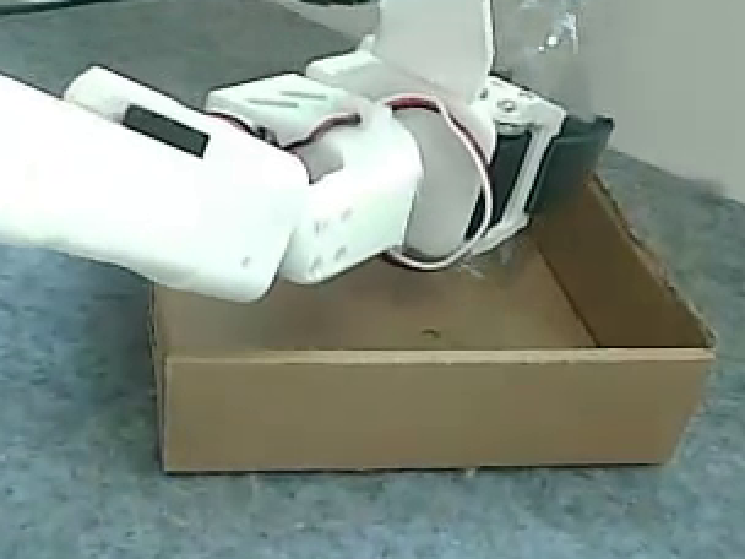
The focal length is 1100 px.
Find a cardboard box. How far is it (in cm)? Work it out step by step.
Position in the image: (589, 378)
Opposite edges: (152, 331), (701, 320)
Size in pixels = sqrt((701 - 152)**2 + (331 - 320)**2) = 549 px
Real size ~ 15.6 cm
Distance = focal length * real size / size in pixels = 1100 * 15.6 / 549 = 31.3 cm
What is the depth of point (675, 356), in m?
0.301
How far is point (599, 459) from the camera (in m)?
0.321
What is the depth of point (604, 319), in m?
0.368
